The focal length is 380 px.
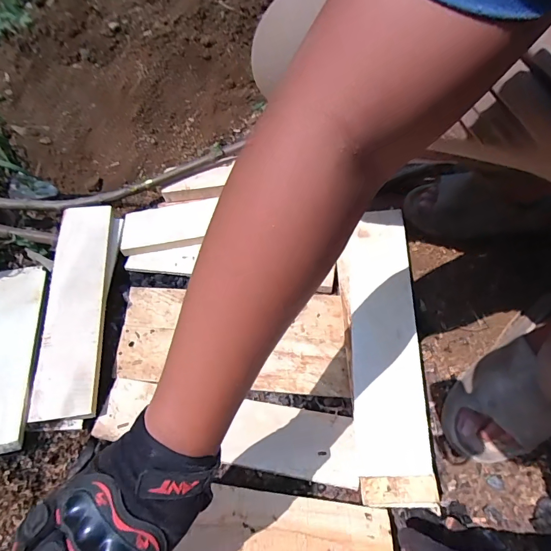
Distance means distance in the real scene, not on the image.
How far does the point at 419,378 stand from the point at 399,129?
0.403 metres

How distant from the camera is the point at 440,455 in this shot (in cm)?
54.1

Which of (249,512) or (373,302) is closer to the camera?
(249,512)

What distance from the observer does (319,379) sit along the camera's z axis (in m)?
0.579

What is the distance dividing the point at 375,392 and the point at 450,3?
17.61 inches

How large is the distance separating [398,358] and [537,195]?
1.109 feet

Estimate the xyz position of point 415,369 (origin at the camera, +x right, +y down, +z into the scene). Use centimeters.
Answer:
(19.3, 13.0, 52.4)

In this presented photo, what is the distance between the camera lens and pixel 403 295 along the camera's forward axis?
565mm

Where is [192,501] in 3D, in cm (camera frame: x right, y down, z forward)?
(-6.3, 17.2, 29.0)

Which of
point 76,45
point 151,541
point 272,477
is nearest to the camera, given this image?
point 151,541

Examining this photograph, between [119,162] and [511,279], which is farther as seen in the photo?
[119,162]

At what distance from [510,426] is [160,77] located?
0.978 meters

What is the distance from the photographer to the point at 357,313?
56.2cm

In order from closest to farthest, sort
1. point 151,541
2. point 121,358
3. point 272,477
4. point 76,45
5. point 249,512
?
point 151,541 < point 249,512 < point 272,477 < point 121,358 < point 76,45

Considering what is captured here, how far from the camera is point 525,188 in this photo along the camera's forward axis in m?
0.584

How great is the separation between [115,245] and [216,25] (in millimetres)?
636

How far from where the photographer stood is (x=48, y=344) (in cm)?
60.8

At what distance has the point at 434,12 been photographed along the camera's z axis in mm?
169

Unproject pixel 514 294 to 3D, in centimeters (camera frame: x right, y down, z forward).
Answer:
(40.2, 3.1, 64.0)

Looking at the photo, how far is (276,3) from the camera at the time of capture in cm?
44.5

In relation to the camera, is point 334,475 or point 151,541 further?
point 334,475

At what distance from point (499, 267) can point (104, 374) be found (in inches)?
26.55

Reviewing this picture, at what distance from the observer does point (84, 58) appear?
985mm
